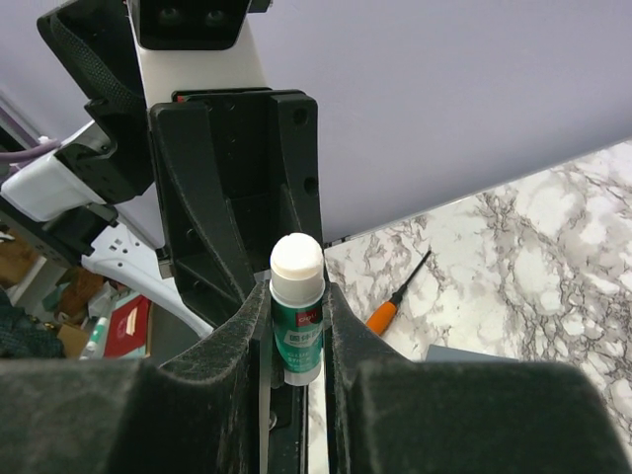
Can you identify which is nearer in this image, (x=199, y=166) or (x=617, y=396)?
(x=199, y=166)

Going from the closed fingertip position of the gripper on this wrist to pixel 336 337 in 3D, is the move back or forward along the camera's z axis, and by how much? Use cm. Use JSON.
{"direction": "back", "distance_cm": 5.8}

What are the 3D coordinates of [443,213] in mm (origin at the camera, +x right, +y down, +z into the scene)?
(224, -47, 695)

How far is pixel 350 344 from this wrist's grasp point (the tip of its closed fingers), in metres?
0.064

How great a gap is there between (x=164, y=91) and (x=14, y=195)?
0.345 meters

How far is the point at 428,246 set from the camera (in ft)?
2.161

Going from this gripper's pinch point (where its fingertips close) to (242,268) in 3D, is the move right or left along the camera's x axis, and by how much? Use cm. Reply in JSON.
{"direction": "left", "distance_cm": 2.6}

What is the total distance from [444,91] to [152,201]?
573mm

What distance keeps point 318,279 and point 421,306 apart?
0.491m

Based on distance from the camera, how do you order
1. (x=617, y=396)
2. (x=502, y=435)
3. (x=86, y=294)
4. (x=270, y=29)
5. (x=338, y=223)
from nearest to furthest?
(x=502, y=435)
(x=617, y=396)
(x=270, y=29)
(x=338, y=223)
(x=86, y=294)

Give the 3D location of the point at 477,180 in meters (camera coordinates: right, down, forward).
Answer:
(0.299, -0.112, 0.728)

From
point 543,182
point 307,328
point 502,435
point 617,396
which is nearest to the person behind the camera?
point 502,435

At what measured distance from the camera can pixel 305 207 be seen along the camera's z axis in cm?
18.0

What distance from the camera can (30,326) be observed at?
71.22 inches

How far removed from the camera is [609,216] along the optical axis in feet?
1.780

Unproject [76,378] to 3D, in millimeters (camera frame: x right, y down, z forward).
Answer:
(-21, 12, 33)

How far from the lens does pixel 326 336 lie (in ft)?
0.311

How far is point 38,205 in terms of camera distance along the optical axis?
1.349ft

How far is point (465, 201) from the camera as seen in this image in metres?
0.690

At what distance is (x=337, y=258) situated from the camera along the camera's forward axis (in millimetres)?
743

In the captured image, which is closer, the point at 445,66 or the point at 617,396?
the point at 617,396

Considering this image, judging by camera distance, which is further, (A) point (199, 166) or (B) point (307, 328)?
(A) point (199, 166)

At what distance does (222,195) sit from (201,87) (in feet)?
0.176

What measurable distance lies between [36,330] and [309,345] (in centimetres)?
218.6

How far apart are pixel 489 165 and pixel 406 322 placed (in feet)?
1.129

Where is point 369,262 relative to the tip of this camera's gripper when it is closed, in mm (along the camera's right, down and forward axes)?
(97, 21, 546)

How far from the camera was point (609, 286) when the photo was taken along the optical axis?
1.563 ft
